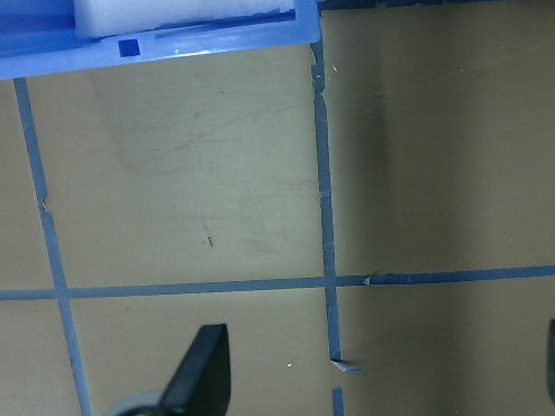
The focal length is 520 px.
> What's the distance from the claw tips to the blue bin near (27, 5)? In centimetres, please. Leave out the unit.
31.4
